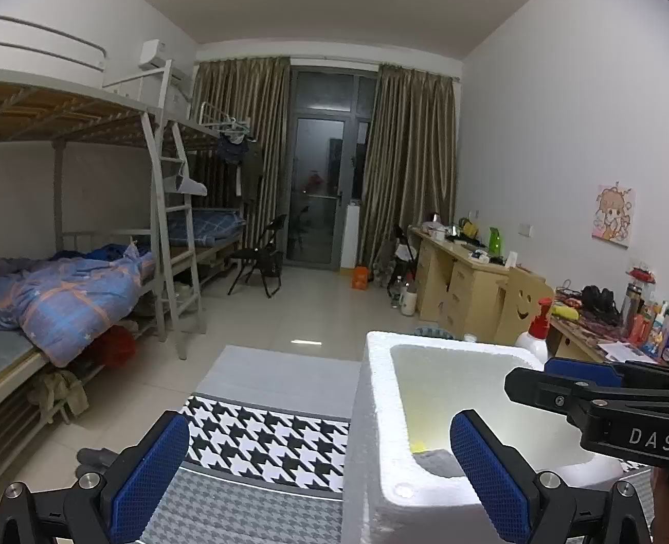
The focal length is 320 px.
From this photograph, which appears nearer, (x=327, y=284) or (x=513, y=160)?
(x=513, y=160)

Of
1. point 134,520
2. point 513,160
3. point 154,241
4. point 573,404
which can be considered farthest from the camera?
point 513,160

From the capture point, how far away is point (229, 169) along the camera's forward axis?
141.23 inches

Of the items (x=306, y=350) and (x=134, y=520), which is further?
(x=306, y=350)

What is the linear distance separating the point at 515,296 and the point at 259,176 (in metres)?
3.14

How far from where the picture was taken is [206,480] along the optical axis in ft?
0.83

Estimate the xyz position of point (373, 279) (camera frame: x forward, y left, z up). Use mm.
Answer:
(3753, -457, -88)

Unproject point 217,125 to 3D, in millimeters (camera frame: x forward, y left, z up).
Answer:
(2664, 1076, 1441)

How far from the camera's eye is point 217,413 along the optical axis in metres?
0.36

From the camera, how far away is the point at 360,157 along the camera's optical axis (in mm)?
3763

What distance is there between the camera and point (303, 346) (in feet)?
6.79

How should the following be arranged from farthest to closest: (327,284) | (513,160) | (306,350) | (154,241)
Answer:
(327,284) → (513,160) → (306,350) → (154,241)

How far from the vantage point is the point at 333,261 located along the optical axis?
13.202 feet

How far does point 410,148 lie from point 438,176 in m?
0.47

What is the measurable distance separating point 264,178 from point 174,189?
194.5 cm

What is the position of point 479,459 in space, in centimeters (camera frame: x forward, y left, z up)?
(7.9, -4.7, -5.6)

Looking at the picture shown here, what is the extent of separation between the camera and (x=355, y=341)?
2.23m

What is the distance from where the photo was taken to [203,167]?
3598 mm

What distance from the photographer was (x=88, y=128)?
1.46 metres

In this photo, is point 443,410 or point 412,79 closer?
point 443,410

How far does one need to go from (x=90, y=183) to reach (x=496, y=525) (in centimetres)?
295.5

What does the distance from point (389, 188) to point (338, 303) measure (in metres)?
1.60

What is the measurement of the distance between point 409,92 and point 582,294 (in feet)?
10.46
